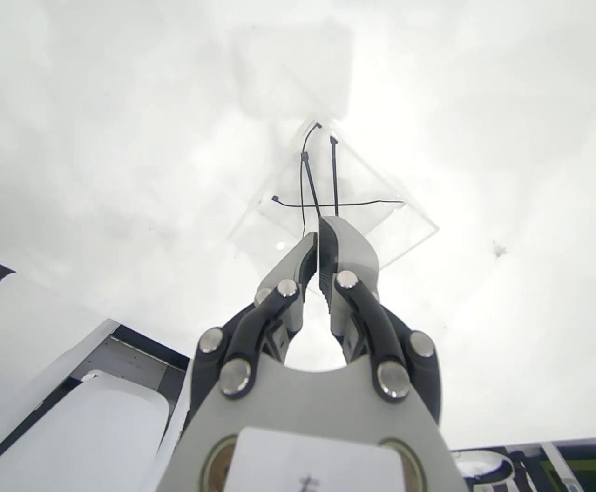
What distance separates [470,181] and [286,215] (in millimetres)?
133

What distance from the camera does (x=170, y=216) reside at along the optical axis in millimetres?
179

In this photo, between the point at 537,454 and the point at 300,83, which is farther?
the point at 537,454

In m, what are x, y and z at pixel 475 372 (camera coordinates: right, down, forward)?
(0.201, 0.180, 0.262)

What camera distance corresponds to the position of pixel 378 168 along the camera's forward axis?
142mm

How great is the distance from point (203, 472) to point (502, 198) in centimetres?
19.7

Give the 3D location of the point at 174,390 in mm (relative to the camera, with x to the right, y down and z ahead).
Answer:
(-366, 414, 539)

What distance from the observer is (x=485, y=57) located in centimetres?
10.7

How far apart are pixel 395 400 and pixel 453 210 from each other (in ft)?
0.466

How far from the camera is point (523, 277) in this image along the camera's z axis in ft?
0.587

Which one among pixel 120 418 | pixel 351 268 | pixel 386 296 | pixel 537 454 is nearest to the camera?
pixel 351 268

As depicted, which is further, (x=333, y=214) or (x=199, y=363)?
(x=333, y=214)

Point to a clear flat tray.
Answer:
(412, 230)

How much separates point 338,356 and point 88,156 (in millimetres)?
321

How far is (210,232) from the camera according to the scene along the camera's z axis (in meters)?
0.185

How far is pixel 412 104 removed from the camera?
121mm

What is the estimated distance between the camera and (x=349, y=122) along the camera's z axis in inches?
5.07

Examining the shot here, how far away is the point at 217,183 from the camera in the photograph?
15.9 centimetres
